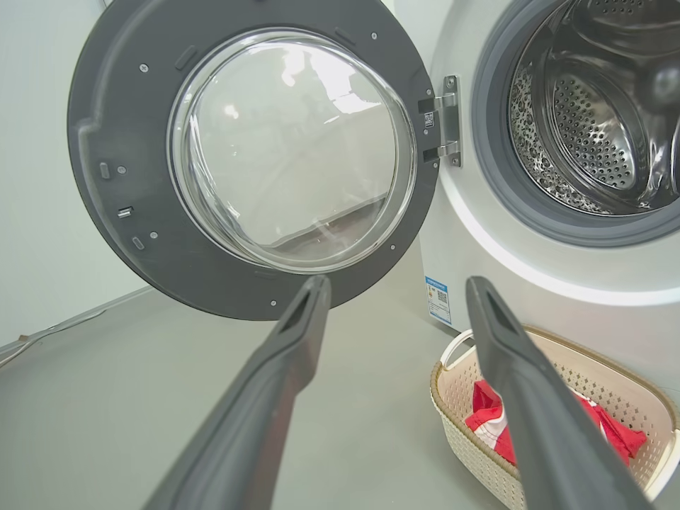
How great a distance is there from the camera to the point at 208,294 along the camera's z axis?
454 millimetres

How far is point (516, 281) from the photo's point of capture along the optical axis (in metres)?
0.539

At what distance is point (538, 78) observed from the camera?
1.480 feet

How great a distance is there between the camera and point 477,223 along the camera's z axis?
585 millimetres

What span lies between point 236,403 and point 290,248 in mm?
351

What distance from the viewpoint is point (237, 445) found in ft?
0.202

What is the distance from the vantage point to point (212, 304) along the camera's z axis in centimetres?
45.9

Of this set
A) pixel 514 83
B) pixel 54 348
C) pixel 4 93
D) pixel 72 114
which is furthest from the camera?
pixel 54 348

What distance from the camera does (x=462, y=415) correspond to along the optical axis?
0.525 metres

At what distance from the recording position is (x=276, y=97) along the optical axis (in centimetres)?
39.3

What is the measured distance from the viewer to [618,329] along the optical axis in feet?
1.395

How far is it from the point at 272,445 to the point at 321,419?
2.176 feet

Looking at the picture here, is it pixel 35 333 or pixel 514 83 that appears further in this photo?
pixel 35 333

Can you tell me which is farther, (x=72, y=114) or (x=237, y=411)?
(x=72, y=114)

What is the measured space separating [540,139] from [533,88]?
0.225 feet

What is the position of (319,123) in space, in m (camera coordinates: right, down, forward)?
(-0.022, -0.146, 0.405)

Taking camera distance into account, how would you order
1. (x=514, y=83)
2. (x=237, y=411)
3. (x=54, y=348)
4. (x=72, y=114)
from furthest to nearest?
(x=54, y=348)
(x=514, y=83)
(x=72, y=114)
(x=237, y=411)

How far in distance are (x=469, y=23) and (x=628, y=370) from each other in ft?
1.769

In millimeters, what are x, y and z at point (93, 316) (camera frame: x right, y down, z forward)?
(-803, 203, 1204)

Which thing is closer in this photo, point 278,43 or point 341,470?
point 278,43

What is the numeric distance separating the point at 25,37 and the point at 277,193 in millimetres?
902

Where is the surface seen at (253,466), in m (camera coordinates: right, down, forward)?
(-0.015, 0.038, 0.060)

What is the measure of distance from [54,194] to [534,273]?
3.809ft
